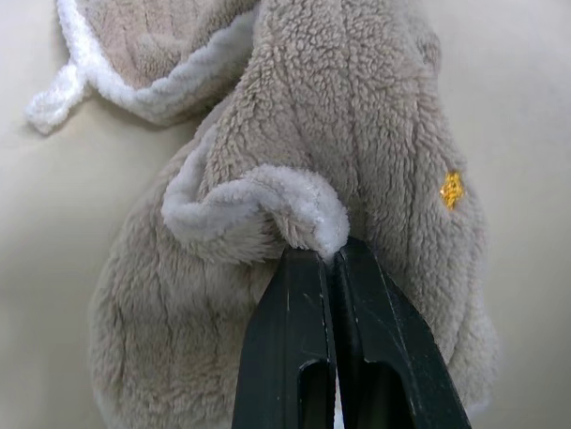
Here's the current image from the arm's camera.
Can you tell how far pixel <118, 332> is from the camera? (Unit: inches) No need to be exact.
Approx. 4 in.
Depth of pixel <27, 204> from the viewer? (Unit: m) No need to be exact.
Approx. 0.13 m.
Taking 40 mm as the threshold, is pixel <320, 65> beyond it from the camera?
Yes.
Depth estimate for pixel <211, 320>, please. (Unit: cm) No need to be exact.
Approx. 9 cm.
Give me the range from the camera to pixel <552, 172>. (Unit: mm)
Approx. 145 mm.
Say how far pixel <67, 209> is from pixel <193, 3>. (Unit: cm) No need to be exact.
Approx. 10 cm.
